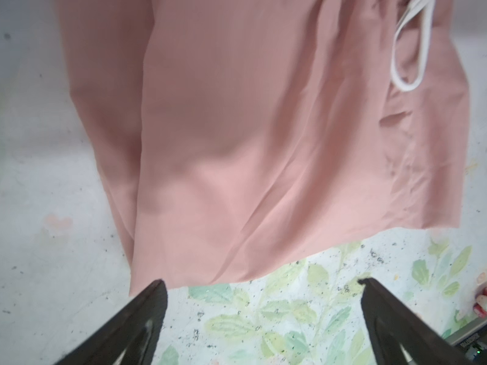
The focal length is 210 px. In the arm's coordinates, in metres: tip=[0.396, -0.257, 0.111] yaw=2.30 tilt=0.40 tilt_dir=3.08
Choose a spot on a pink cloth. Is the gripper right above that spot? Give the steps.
Pink cloth: at (265, 152)
Spot straight below the gripper: (239, 232)
Error right in the picture: about 0.018 m
Error up in the picture: about 0.056 m
Picture right, in the arm's axes = (cos(yaw), sin(yaw)) = (cos(2.30), sin(2.30)) = (-0.666, 0.746)
Picture up, in the arm's axes = (-sin(yaw), cos(yaw)) = (-0.746, -0.666)
Move = error right * picture right + error up * picture up = 0.018 * (-0.666, 0.746) + 0.056 * (-0.746, -0.666) = (-0.054, -0.024) m
New position = tip + move = (0.396, -0.257) + (-0.054, -0.024) = (0.342, -0.281) m
Distance to move = sqrt((-0.054)^2 + (-0.024)^2) = 0.059 m
Lined up (within 0.02 m)? 0.059 >= 0.02, so no
